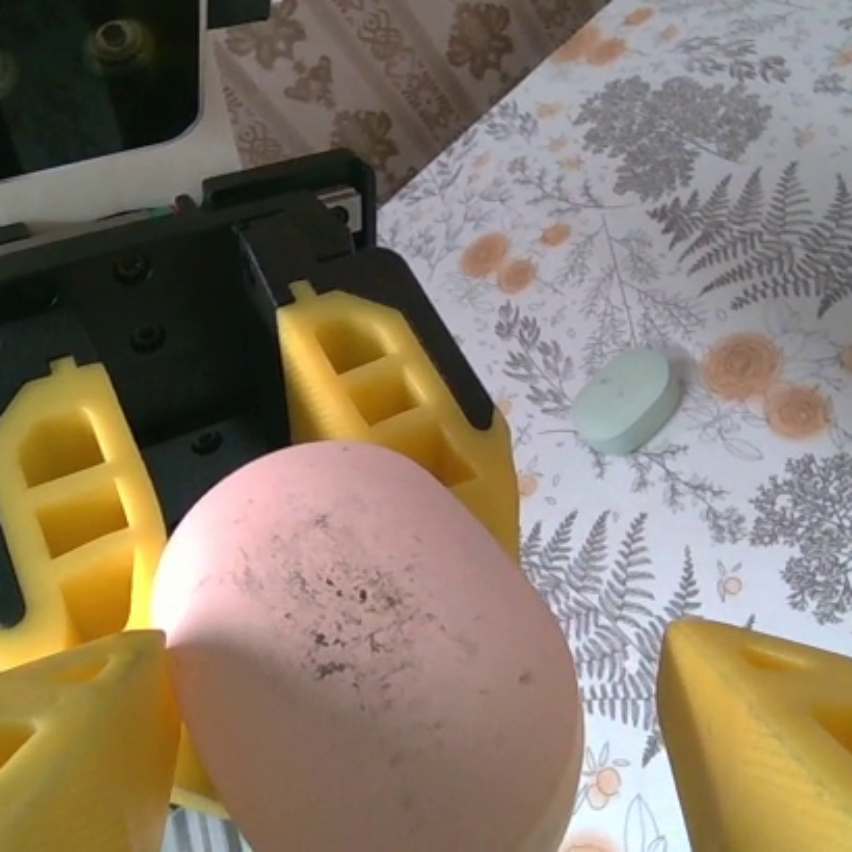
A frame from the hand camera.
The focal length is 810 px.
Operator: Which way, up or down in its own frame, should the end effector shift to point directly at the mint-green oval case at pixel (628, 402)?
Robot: Down.
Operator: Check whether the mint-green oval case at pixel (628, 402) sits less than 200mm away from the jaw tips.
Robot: No.
